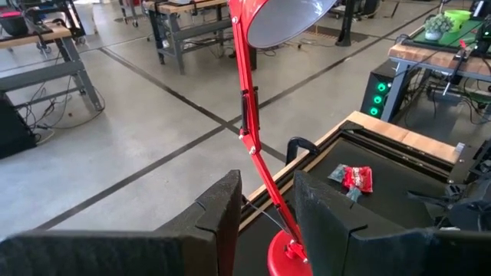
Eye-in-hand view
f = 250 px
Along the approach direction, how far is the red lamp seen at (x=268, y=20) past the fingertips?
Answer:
around 21.8 cm
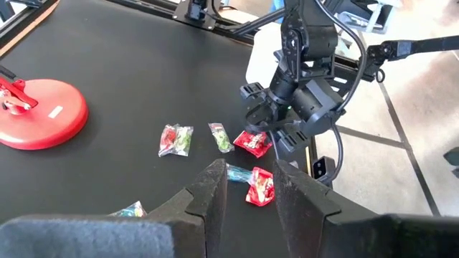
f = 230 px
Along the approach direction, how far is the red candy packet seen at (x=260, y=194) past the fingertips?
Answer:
around 28.6 cm
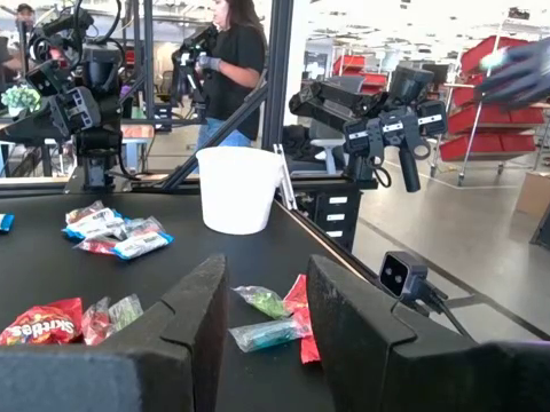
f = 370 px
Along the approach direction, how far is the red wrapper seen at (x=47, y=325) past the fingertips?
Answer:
around 19.4 cm
